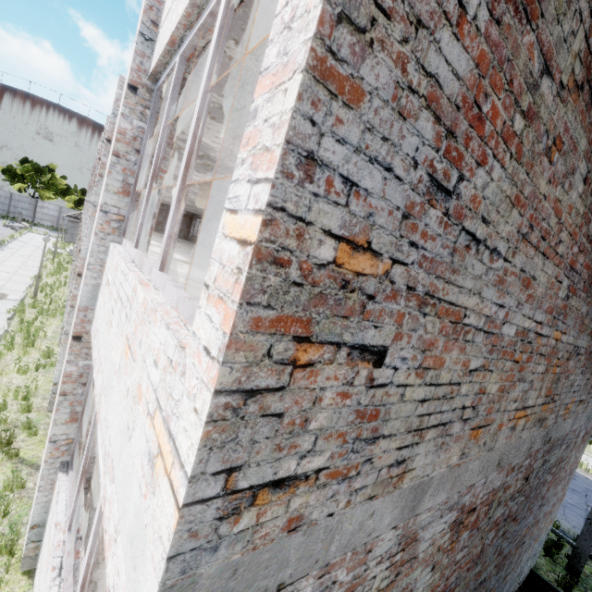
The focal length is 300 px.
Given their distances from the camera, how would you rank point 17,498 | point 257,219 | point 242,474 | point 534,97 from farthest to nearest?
point 17,498 → point 534,97 → point 242,474 → point 257,219

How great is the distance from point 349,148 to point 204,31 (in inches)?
101

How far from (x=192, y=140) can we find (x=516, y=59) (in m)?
1.87

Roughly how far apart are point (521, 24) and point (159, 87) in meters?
4.04

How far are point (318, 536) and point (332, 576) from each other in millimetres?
422

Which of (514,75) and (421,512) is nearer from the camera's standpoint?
(514,75)

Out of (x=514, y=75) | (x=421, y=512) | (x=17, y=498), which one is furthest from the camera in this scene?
(x=17, y=498)

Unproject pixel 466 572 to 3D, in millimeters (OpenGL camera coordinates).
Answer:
(1998, -3232, -3465)

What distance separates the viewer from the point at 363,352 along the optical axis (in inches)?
49.6

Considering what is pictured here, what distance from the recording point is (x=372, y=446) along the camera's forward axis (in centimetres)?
150

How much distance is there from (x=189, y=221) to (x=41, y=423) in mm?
30712

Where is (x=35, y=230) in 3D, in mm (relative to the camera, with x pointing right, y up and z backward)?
(-32658, 8179, -37125)

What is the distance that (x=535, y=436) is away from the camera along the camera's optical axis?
367 centimetres

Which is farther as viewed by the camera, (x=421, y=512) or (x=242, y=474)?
(x=421, y=512)

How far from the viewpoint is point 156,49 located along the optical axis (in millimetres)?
3613

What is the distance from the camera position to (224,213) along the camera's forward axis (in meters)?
1.05

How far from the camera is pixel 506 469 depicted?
327 cm

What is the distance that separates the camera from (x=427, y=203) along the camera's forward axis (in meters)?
1.24

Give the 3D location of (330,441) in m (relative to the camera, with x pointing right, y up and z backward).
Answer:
(0.15, -0.63, -1.29)

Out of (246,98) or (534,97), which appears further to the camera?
(246,98)

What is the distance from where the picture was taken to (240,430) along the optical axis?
0.99 metres

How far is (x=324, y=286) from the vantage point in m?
1.03

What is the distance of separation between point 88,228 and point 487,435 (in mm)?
9142
